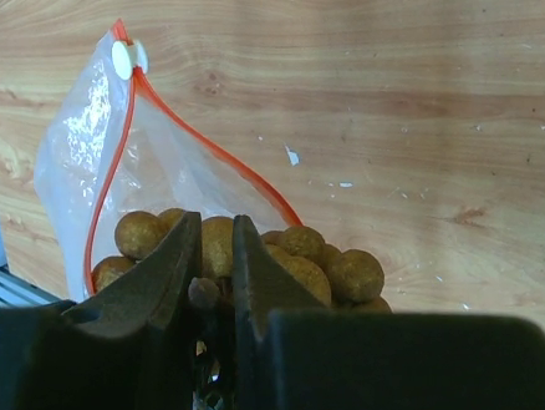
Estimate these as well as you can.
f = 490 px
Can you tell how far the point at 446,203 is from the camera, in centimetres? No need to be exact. 29 cm.
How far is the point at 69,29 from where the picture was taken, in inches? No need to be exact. 17 in.
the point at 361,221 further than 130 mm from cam Yep.
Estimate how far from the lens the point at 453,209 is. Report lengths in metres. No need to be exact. 0.28 m.
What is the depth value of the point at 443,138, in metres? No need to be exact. 0.27 m.
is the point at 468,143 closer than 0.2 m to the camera Nope.
